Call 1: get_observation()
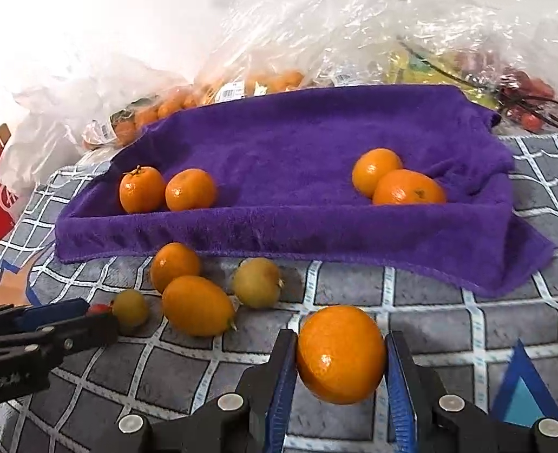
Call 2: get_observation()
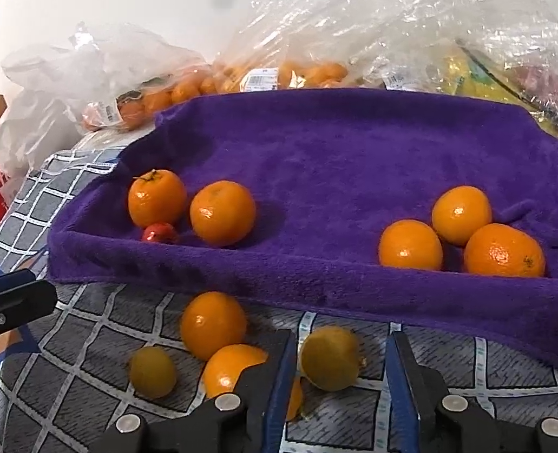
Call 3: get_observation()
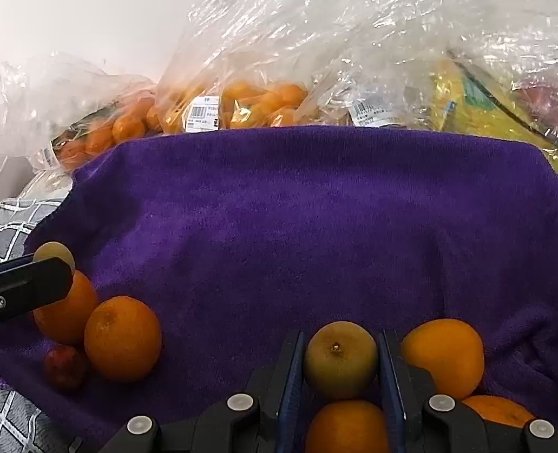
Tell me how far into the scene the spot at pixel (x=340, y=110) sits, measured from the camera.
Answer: About 23.3 centimeters.
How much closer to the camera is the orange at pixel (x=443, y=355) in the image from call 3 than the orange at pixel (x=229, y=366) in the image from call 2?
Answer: 2.7 centimeters.
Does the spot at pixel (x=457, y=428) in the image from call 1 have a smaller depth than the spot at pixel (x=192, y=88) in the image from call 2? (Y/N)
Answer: Y.
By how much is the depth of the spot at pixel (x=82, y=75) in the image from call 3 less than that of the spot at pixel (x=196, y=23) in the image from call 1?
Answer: 17.8 centimeters.
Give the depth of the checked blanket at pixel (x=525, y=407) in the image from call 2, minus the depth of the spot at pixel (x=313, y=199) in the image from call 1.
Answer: -14.2 centimeters.
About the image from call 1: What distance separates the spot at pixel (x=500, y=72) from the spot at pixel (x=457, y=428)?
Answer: About 34.7 centimeters.
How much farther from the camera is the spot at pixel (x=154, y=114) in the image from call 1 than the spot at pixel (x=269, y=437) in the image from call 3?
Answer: 40.6 centimeters.
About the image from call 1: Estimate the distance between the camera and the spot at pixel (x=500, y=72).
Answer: About 26.3 centimeters.
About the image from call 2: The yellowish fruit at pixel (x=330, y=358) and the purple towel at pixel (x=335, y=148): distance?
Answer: About 18.6 centimeters.
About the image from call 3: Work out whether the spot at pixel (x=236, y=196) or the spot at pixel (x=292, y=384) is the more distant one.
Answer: The spot at pixel (x=236, y=196).
